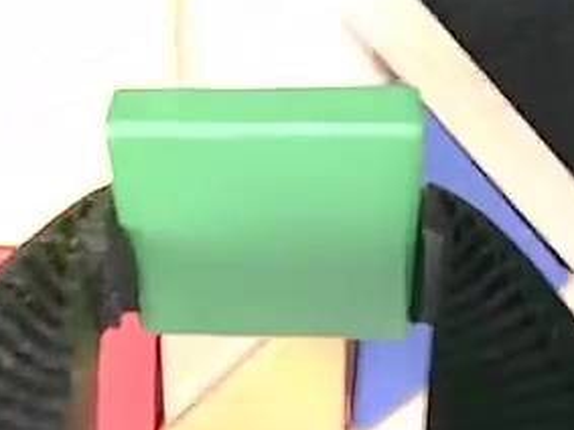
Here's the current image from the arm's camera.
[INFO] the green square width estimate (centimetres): 3.9
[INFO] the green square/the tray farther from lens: tray
